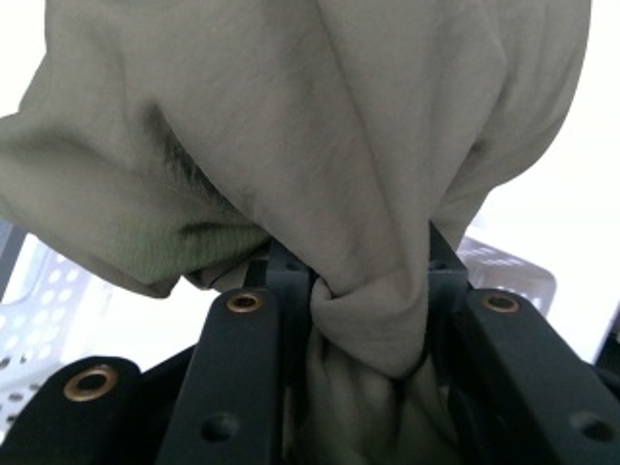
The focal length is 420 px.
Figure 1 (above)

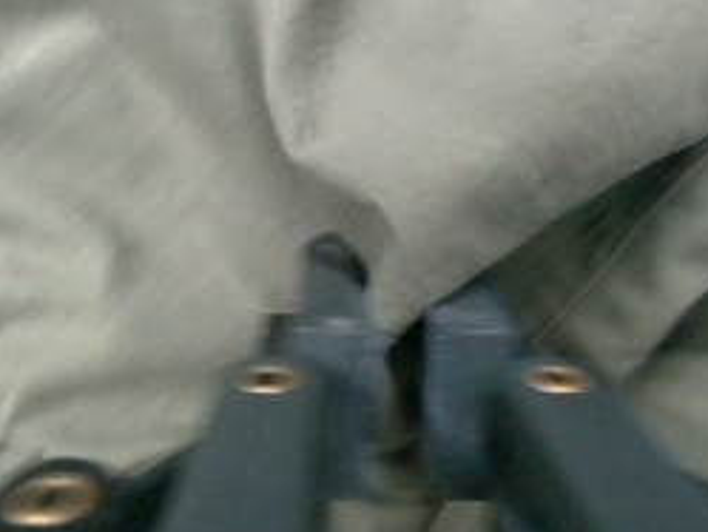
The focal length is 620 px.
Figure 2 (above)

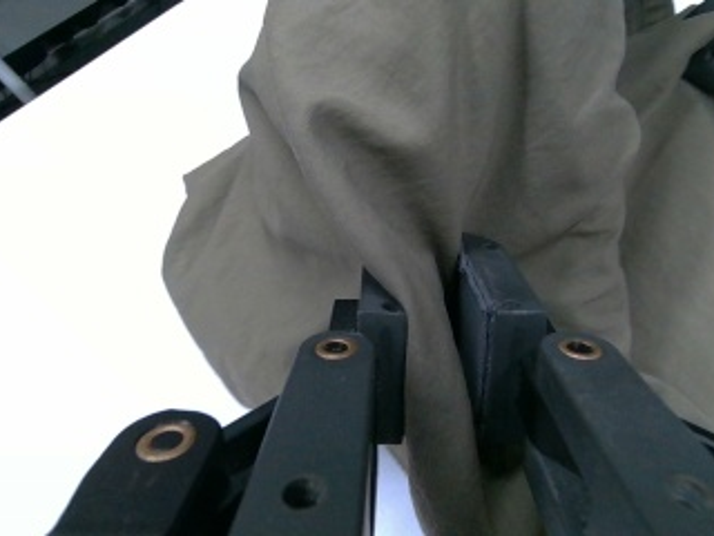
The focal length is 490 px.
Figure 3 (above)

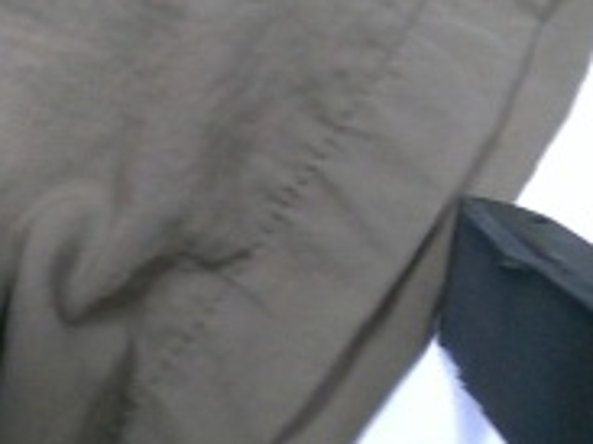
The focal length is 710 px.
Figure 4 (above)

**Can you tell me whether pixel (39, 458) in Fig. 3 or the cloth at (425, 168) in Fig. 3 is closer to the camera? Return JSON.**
{"answer": "cloth at (425, 168) in Fig. 3"}

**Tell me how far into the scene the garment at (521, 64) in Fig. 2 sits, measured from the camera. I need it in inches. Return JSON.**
{"answer_in": 3.5}

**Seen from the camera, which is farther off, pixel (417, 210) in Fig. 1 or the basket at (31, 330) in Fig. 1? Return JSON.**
{"answer": "basket at (31, 330) in Fig. 1"}

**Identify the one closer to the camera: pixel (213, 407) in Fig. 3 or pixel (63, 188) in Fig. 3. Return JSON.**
{"answer": "pixel (213, 407) in Fig. 3"}

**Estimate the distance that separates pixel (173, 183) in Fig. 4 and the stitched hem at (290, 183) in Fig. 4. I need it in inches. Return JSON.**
{"answer_in": 0.8}

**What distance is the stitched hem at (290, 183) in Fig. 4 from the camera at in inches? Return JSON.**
{"answer_in": 4.6}

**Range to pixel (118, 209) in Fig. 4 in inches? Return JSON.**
{"answer_in": 4.4}

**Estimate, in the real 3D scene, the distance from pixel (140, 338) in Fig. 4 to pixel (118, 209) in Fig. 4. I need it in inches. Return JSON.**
{"answer_in": 0.8}

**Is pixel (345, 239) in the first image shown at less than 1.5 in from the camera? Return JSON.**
{"answer": false}

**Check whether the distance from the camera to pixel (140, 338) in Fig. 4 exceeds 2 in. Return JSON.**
{"answer": true}

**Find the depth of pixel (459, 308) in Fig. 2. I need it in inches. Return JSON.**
{"answer_in": 3.5}

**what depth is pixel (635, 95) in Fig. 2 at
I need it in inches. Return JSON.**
{"answer_in": 3.3}

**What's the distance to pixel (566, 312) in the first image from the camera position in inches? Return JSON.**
{"answer_in": 10.9}

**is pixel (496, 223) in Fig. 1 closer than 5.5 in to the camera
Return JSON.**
{"answer": false}

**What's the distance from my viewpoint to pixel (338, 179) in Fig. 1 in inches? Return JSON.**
{"answer_in": 3.0}

